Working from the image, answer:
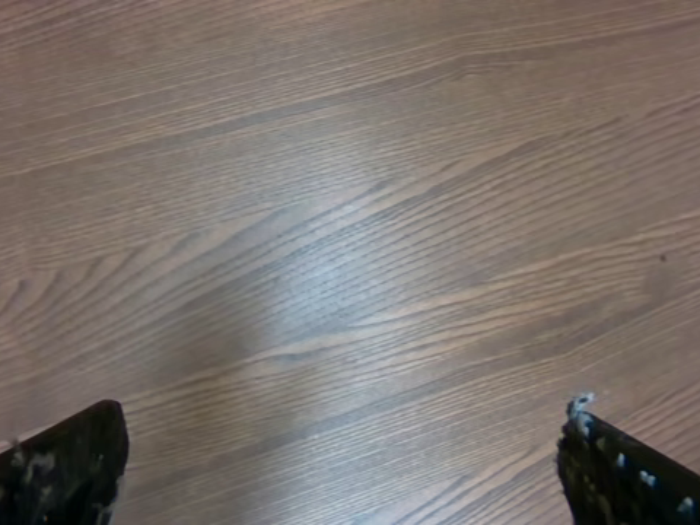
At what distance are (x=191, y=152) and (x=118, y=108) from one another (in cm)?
7.5

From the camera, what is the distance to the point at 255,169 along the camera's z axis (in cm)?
43.7

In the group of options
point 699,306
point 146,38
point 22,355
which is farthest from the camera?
point 699,306

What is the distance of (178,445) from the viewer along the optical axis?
40.0 cm

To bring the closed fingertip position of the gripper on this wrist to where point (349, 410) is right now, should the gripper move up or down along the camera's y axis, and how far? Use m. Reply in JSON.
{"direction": "down", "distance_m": 0.099}

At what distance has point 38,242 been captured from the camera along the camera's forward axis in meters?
0.402

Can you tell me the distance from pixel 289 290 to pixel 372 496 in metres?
0.197

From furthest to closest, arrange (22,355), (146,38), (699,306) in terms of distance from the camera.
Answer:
(699,306)
(146,38)
(22,355)

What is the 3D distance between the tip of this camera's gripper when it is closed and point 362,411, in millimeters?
346

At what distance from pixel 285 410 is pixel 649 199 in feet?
1.404

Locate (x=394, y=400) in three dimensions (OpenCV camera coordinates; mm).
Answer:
(41, 126, 431)

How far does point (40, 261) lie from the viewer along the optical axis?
1.313 ft

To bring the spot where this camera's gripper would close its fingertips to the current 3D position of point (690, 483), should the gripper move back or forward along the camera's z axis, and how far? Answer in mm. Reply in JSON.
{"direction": "back", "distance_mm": 30}

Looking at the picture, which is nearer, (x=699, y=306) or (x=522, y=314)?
(x=522, y=314)

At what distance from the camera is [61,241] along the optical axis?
0.405m

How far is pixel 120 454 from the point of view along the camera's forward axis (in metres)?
0.094

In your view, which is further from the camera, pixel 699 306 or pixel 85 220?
pixel 699 306

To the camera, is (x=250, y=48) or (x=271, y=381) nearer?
(x=271, y=381)

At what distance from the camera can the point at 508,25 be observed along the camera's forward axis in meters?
0.493

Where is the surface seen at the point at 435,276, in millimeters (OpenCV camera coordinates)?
(81, 13, 450)

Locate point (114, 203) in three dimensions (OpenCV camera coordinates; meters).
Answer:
(-0.207, -0.052, 0.415)

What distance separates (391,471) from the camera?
424 mm

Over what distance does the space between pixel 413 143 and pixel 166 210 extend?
0.783ft

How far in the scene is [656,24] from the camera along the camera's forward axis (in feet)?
1.711

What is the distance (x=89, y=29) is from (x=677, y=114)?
60.2 centimetres

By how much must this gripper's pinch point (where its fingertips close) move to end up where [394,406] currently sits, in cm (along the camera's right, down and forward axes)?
(4.1, 9.7, 33.6)

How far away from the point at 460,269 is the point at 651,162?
0.247 m
